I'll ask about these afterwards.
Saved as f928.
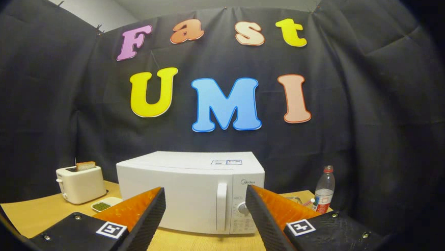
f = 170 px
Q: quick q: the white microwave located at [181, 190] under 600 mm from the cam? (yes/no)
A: Yes.
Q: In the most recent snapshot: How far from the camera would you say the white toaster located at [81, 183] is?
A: 440 mm.
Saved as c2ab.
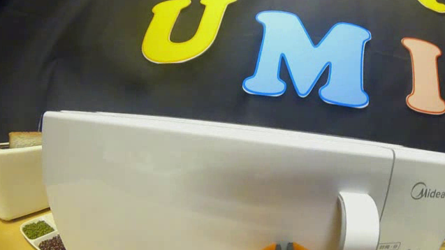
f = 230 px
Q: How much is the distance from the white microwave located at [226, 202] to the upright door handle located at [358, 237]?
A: 78 mm.
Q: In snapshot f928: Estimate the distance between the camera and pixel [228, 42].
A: 864 mm.
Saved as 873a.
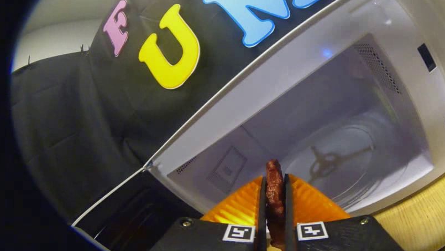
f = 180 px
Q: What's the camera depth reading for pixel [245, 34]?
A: 473 mm.
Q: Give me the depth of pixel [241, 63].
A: 512 mm.
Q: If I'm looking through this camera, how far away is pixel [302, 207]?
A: 89 mm.
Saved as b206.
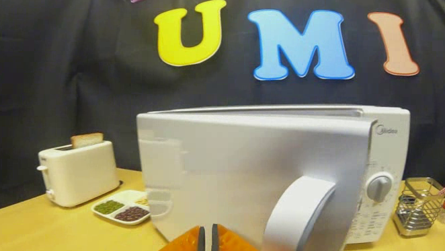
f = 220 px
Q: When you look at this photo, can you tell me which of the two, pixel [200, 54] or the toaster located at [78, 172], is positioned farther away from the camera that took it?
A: Pixel [200, 54].
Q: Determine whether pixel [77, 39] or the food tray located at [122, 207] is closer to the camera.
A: The food tray located at [122, 207].
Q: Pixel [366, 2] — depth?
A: 572 mm.
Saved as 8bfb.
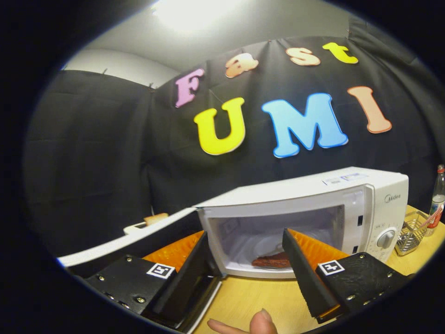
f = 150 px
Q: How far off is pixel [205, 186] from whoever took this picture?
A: 763 mm.
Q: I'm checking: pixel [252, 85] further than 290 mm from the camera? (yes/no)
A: Yes.
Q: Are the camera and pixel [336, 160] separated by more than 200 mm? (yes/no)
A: Yes.
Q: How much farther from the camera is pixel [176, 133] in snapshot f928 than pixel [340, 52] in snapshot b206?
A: 196 mm.
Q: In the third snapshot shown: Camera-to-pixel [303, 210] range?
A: 86 mm.
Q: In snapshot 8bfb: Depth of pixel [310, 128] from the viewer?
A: 542 mm.
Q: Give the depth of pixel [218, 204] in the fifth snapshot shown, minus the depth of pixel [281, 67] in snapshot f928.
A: -557 mm.
